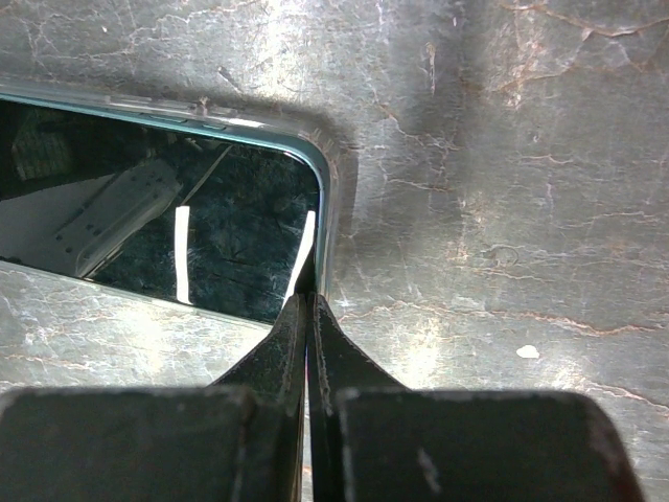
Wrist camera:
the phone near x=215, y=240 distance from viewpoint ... 155mm
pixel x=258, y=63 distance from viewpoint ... 124mm
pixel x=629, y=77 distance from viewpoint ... 111mm
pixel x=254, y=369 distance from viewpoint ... 85mm
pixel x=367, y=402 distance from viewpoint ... 34mm
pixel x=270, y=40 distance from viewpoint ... 120mm
